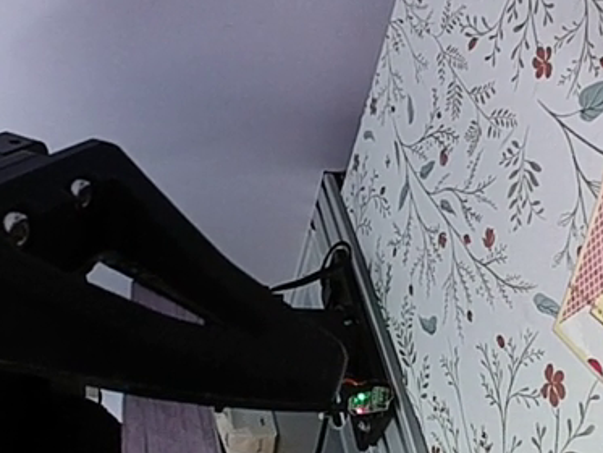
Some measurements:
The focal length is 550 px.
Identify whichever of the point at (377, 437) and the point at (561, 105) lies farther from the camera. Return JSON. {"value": "point at (377, 437)"}
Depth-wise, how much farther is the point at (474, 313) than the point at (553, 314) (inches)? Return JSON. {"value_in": 2.8}
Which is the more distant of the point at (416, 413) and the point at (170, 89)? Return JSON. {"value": "point at (170, 89)"}
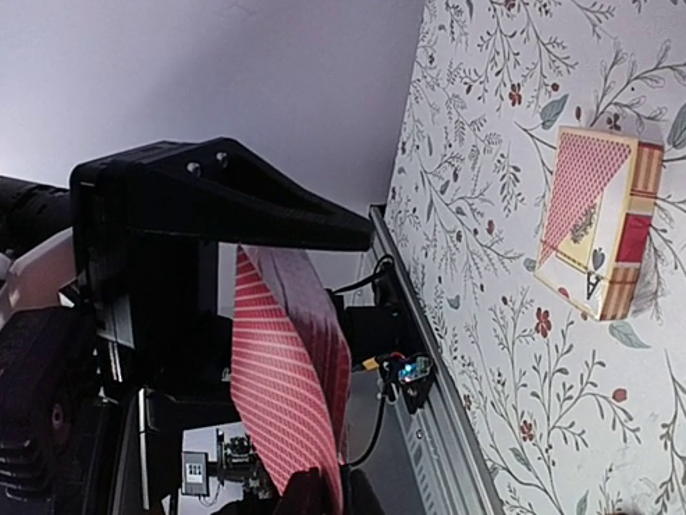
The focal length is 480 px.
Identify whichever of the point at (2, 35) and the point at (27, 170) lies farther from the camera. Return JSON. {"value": "point at (27, 170)"}
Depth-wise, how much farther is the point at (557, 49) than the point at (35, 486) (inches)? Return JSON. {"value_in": 7.0}
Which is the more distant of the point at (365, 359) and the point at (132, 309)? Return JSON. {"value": "point at (365, 359)"}
